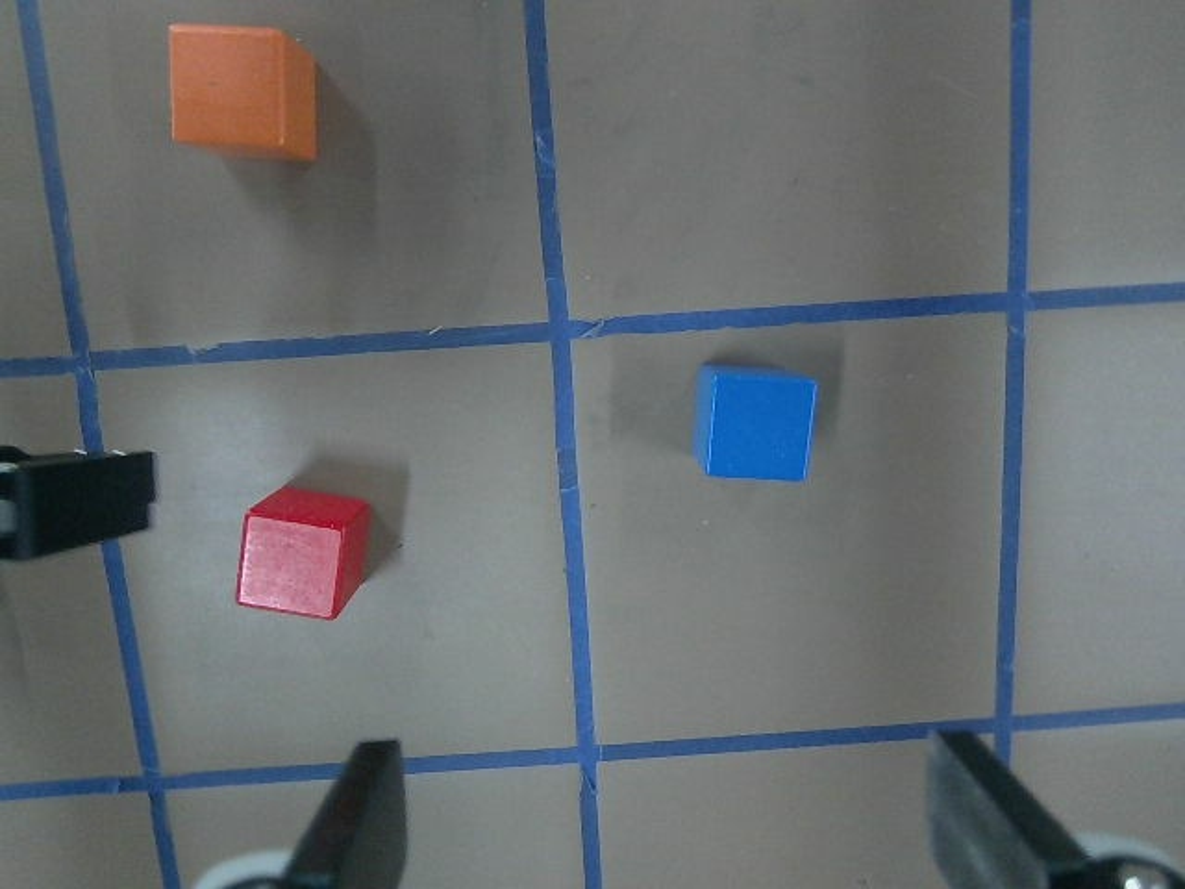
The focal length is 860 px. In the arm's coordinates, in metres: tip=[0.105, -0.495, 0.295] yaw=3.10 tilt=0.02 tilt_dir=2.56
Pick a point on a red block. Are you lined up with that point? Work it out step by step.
Red block: pixel (302, 560)
Where the gripper would land: (609, 484)
Error right in the picture ≈ -0.148 m
Error up in the picture ≈ -0.025 m
Picture right, in the arm's axes = (cos(yaw), sin(yaw)) = (cos(3.10), sin(3.10)) = (-0.999, 0.042)
Picture up, in the arm's axes = (-sin(yaw), cos(yaw)) = (-0.042, -0.999)
Move = error right · picture right + error up · picture up = -0.148 · (-0.999, 0.042) + (-0.025) · (-0.042, -0.999) = (0.149, 0.019) m
New position = tip + move = (0.105, -0.495) + (0.149, 0.019) = (0.254, -0.476) m
Length of the move = √(0.149² + 0.019²) = 0.150 m
Lined up (within 0.02 m)? 0.150 ≥ 0.02, so no
